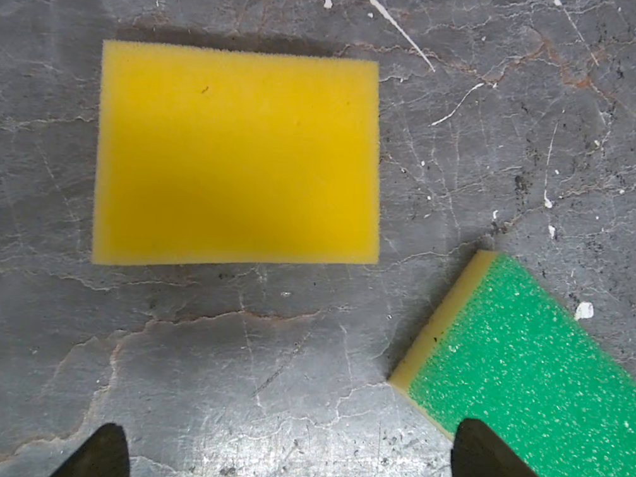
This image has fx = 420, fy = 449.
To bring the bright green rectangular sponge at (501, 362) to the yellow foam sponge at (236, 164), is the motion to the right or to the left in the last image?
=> Left.
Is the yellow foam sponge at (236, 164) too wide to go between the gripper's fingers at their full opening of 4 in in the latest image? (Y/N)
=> N.
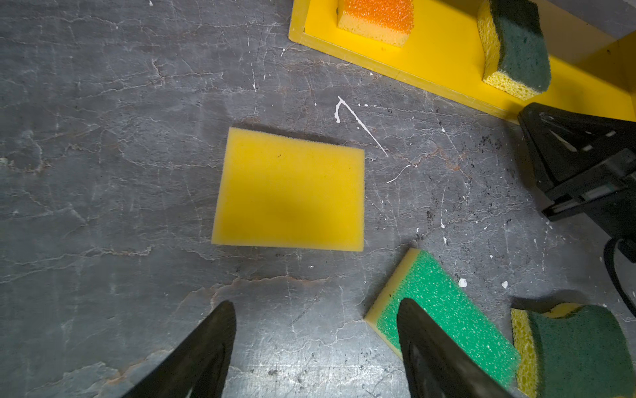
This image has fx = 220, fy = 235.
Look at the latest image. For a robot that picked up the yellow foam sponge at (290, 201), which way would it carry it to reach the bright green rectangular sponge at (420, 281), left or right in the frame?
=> Right.
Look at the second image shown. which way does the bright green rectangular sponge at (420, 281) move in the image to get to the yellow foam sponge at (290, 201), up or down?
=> Up.
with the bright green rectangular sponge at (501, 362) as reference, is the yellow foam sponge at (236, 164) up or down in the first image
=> Up.
